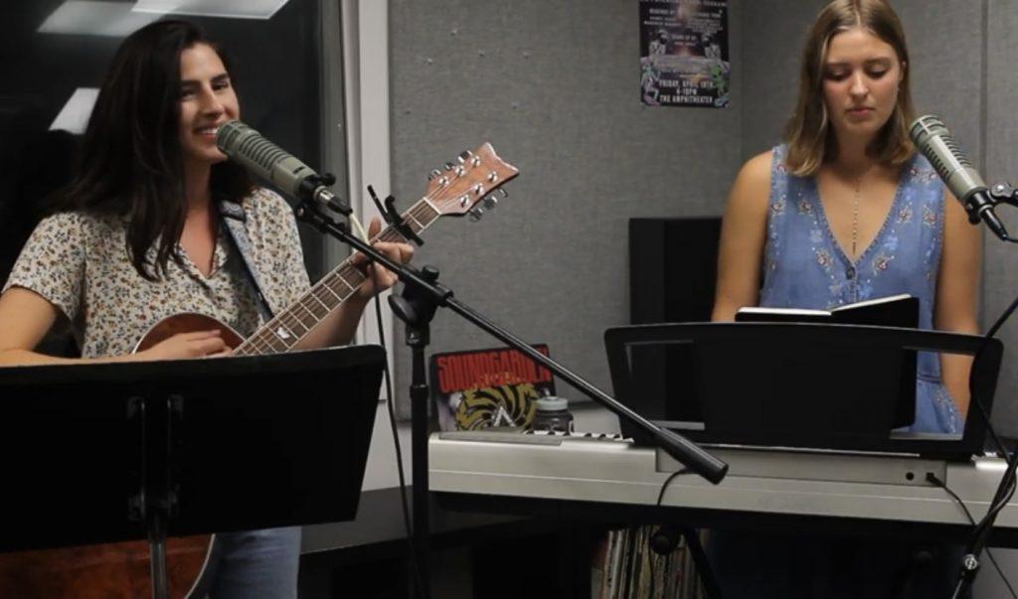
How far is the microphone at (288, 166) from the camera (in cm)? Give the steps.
Edges: (216, 132), (350, 212)
True size across the line of sight ~ 24.4 cm
Size in pixels = sqrt((350 - 216)**2 + (212 - 132)**2) = 156 px
Focal length ~ 2230 px
Distance = focal length * true size / size in pixels = 2230 * 24.4 / 156 = 348.8 cm
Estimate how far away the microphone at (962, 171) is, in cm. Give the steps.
Edges: (915, 147), (1017, 239)
True size across the line of sight ~ 20.6 cm
Size in pixels = sqrt((1017 - 915)**2 + (239 - 147)**2) = 137 px
Distance = focal length * true size / size in pixels = 2230 * 20.6 / 137 = 335.3 cm
